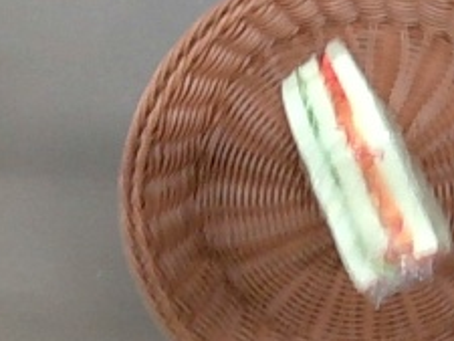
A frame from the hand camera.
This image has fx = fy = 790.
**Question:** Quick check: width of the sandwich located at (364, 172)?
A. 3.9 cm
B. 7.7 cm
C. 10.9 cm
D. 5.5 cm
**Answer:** D. 5.5 cm

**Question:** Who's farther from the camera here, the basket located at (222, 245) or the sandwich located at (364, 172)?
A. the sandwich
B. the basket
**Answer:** B. the basket

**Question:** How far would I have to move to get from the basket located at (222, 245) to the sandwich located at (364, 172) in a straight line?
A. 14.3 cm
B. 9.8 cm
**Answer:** A. 14.3 cm

